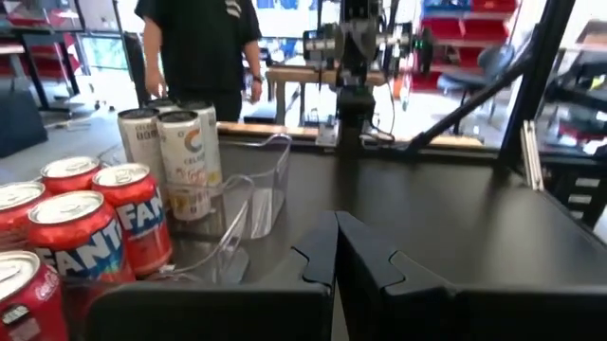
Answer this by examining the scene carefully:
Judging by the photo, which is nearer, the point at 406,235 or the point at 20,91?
the point at 406,235

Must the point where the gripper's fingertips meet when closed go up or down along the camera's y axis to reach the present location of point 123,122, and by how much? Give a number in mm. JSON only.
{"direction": "up", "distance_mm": 92}

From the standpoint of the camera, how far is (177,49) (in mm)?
1425

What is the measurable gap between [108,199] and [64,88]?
5153 mm

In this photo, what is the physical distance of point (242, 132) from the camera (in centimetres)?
82.8

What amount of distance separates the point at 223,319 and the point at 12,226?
346mm

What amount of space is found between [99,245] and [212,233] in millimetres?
175

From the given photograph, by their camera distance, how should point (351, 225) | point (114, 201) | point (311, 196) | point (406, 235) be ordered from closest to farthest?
point (351, 225) < point (114, 201) < point (406, 235) < point (311, 196)

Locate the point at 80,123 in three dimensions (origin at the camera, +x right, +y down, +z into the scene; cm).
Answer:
(-243.9, -53.7, 327.5)

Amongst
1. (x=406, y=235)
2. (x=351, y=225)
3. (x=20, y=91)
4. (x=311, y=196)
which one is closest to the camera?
(x=351, y=225)

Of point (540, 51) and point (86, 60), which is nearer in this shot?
point (540, 51)

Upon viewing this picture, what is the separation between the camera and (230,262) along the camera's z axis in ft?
1.289

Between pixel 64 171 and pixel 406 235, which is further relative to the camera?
pixel 406 235

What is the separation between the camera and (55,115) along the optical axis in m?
3.573

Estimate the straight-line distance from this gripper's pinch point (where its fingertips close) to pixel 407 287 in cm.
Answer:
5.3

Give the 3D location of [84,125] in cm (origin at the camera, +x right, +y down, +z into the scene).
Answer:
(-234.3, -50.7, 321.5)

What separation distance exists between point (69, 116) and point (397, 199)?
4244 mm

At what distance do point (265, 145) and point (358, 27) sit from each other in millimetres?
350

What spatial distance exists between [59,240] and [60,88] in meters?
5.241

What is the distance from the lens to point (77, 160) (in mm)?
352

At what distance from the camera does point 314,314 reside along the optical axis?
0.114ft

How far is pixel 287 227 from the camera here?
0.456 metres

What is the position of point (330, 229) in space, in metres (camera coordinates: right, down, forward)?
(0.007, 0.016, 0.087)

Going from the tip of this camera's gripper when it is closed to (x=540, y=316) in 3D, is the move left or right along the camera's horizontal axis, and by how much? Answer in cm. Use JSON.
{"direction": "right", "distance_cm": 1.7}

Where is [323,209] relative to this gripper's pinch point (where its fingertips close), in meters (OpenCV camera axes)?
(0.018, 0.040, 0.390)

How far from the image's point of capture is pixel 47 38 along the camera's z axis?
12.193 ft

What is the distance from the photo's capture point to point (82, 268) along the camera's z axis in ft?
0.893
